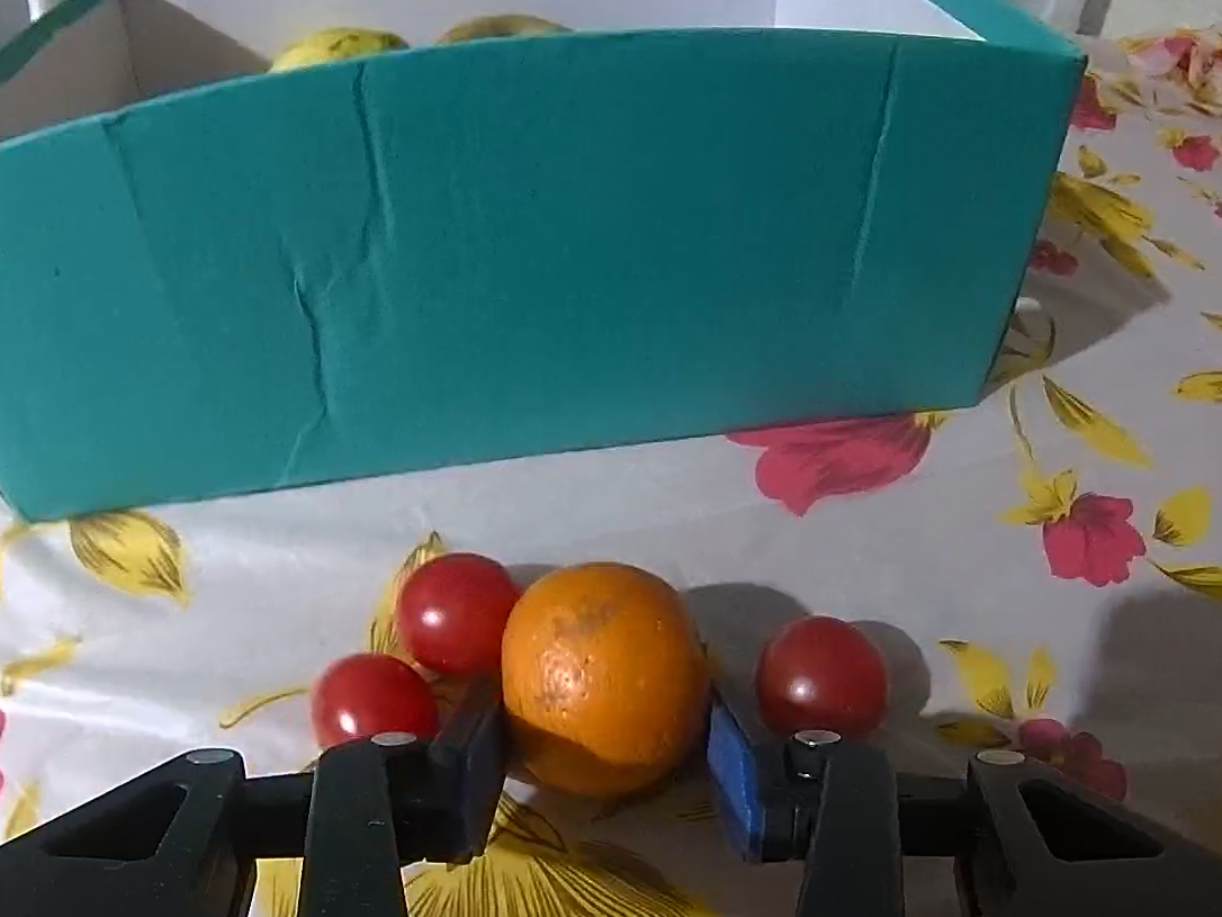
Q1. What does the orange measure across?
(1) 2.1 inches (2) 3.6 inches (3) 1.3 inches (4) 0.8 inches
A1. 3

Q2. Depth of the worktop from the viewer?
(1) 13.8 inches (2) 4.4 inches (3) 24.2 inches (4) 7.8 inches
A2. 4

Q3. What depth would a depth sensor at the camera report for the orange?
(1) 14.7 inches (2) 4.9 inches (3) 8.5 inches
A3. 2

